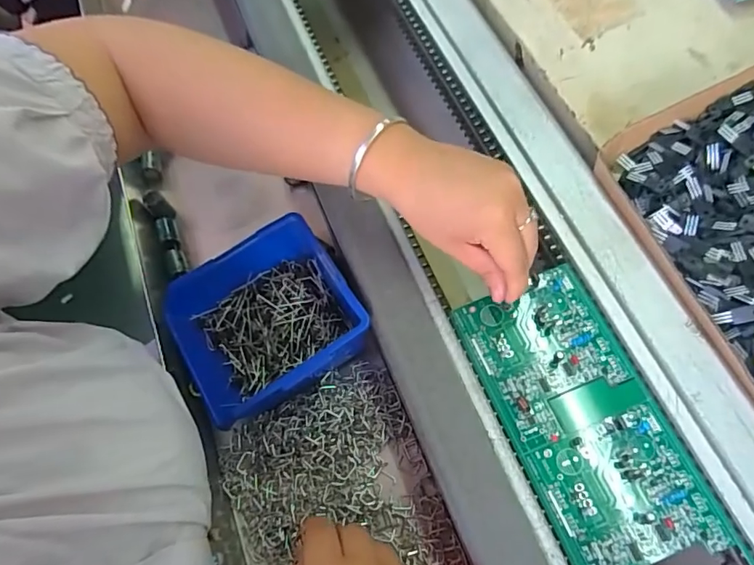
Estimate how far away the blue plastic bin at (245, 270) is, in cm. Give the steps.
Edges: (185, 365), (342, 274)
Real size ≈ 13.8 cm
Size in pixels = √((342 − 185)² + (365 − 274)²) = 181 px
Focal length ≈ 480 px
Depth = focal length × real size / size in pixels = 480 × 13.8 / 181 = 36.6 cm
